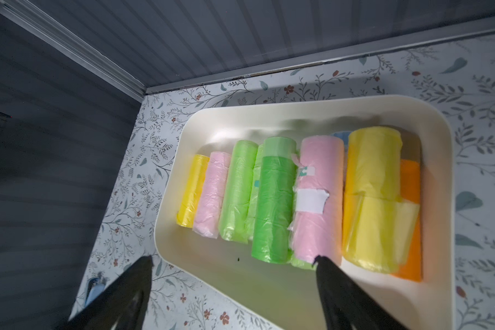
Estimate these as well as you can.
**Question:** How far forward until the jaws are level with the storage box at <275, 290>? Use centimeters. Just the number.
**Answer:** 9.4

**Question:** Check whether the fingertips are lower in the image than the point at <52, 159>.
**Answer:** Yes

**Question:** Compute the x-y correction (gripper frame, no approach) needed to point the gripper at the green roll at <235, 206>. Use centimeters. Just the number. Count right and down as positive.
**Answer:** [-0.2, 9.9]

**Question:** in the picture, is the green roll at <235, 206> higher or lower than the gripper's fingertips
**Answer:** Higher

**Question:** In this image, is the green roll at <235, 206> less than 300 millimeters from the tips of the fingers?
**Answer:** Yes

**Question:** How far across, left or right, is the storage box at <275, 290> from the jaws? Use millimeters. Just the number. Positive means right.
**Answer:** 55

